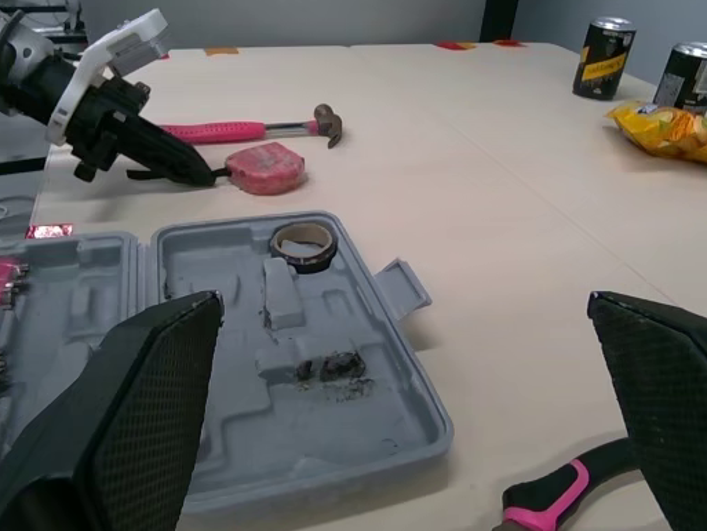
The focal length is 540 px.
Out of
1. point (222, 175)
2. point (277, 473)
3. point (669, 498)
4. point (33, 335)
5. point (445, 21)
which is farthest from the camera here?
point (445, 21)

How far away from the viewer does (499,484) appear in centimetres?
22.5

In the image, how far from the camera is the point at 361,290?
0.309m

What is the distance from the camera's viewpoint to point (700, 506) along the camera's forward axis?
0.070m

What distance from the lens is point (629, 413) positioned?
0.089 metres

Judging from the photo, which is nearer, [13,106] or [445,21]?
[13,106]

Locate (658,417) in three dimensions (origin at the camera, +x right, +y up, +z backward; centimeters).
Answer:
(4.6, -2.3, -8.0)

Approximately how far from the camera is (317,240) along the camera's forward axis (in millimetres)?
360

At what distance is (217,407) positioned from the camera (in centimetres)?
24.2

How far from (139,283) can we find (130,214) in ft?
0.335

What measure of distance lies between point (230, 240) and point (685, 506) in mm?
311

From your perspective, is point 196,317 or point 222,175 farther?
point 222,175

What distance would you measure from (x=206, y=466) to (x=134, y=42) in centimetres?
30.7

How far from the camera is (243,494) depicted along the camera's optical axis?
200 mm

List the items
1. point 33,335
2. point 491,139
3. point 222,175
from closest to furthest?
point 33,335 < point 222,175 < point 491,139

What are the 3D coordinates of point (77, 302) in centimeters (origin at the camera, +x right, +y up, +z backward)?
(-15.2, -2.1, -29.4)

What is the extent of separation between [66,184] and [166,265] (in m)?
0.161

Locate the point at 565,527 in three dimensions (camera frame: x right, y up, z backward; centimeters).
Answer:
(8.5, -10.4, -21.1)

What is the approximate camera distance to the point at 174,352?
8.1 cm

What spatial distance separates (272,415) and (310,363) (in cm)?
3.2

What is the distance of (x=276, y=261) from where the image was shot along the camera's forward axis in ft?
1.078

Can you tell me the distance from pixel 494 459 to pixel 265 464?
0.099 metres

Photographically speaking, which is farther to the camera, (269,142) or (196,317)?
(269,142)
